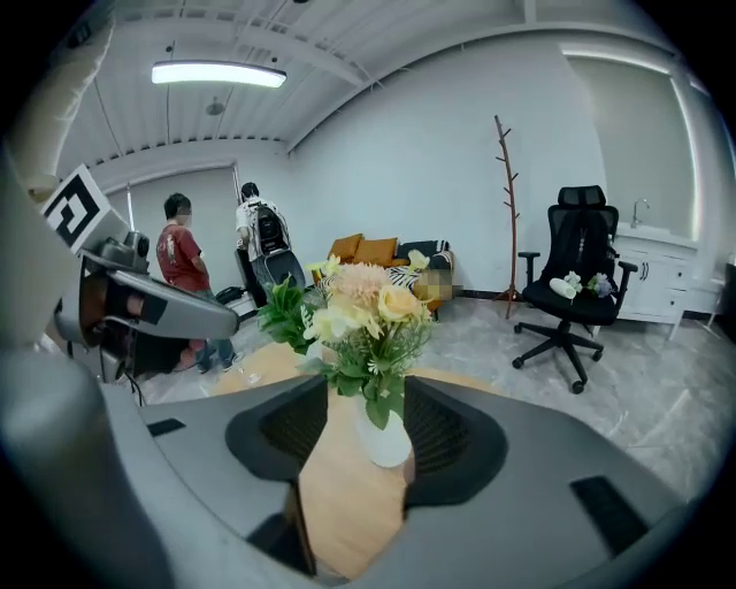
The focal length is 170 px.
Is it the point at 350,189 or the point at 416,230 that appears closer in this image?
the point at 416,230

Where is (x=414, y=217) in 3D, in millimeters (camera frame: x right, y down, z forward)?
(503, -833, 1782)

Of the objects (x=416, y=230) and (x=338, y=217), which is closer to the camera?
(x=416, y=230)

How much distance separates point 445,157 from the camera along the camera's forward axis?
1.333m

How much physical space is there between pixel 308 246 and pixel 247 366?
9.133 ft

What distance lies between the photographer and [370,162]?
1809mm

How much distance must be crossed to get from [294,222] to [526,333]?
11.411ft

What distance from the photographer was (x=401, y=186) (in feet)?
5.652

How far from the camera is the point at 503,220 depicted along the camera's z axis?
1258 millimetres

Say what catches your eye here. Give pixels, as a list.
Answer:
- office chair (576, 281)
- flowers (362, 301)
- white vase (385, 437)

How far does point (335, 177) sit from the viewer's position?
219.9cm

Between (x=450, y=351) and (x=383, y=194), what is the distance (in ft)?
5.860

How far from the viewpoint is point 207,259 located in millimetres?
2055

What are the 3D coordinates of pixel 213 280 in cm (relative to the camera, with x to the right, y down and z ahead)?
(-235.1, -22.0, 214.6)

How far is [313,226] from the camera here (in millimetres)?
2824

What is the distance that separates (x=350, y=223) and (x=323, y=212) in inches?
23.20

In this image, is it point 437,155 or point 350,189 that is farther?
point 350,189

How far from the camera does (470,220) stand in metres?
1.440
